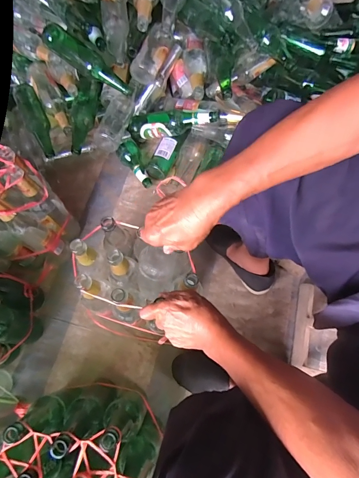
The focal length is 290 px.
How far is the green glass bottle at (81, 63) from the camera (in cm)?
79.2
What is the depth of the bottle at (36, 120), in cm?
85.8
